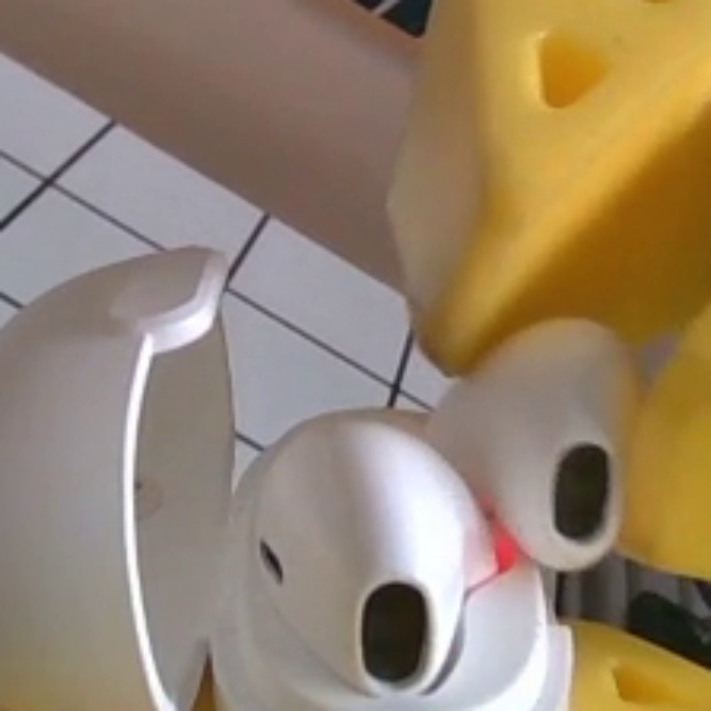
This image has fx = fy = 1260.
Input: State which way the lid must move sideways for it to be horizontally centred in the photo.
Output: Right
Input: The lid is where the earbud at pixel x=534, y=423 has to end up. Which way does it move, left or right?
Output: Left
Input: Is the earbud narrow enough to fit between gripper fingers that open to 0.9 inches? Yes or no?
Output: Yes
